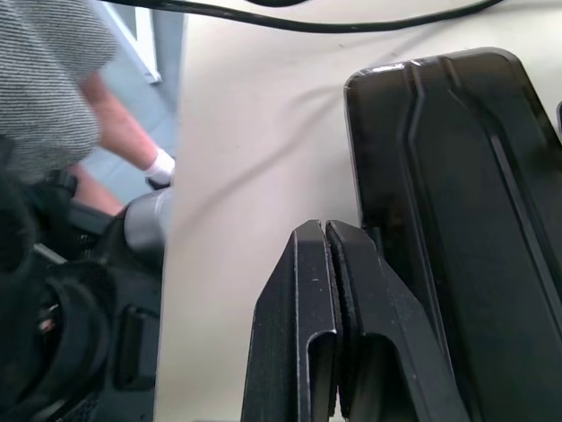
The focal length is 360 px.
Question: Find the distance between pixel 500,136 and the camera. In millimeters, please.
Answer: approx. 124mm

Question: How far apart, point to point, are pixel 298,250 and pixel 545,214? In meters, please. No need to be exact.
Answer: approx. 0.08m

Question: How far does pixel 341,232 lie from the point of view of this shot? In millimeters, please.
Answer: approx. 81mm

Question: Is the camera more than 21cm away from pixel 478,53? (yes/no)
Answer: no

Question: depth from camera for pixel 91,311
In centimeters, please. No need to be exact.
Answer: approx. 23cm

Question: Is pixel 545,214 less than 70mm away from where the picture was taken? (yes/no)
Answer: no

